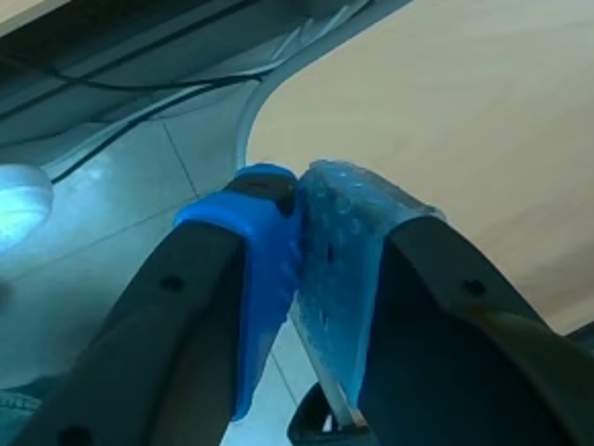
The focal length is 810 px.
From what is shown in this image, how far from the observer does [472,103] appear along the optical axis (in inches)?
15.11

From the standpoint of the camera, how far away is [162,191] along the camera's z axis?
1.189m

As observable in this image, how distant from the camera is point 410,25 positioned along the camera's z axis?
0.379 meters

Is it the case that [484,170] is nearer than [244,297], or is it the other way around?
[244,297]

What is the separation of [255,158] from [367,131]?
5.6cm

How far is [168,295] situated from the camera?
0.090 m

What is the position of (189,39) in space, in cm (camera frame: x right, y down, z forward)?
(-9.3, -15.9, 68.4)

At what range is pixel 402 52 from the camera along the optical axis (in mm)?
381

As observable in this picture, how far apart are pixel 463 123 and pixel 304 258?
270 mm

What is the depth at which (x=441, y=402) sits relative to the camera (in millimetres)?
95

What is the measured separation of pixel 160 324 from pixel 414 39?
12.54 inches

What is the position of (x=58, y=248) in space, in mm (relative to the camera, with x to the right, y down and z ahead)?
(-365, 39, 1211)

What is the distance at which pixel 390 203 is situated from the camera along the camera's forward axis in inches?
4.44

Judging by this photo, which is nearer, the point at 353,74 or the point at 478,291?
the point at 478,291

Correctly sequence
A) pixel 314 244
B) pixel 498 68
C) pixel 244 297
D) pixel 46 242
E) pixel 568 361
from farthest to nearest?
pixel 46 242 → pixel 498 68 → pixel 314 244 → pixel 244 297 → pixel 568 361

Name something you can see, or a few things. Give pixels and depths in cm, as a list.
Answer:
- floor [177,144]: 117.4 cm

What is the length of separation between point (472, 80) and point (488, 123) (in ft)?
0.071

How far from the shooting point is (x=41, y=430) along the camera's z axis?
6.9 centimetres
